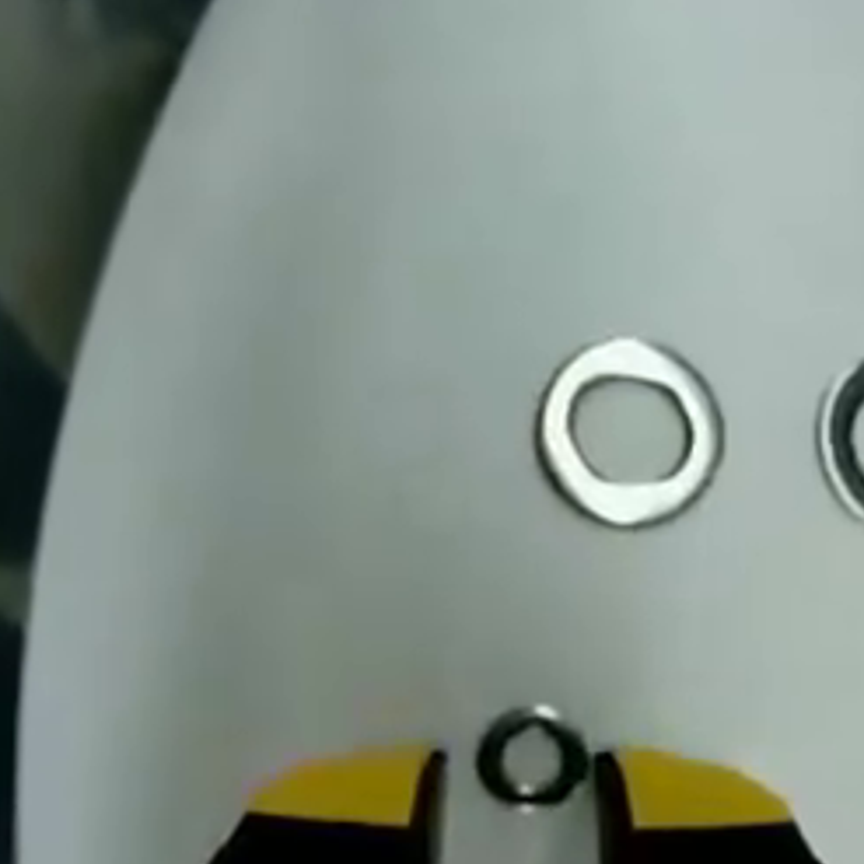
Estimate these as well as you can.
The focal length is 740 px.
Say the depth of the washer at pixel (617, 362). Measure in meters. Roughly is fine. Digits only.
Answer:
0.14
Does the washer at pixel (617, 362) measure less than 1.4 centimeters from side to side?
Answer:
nope
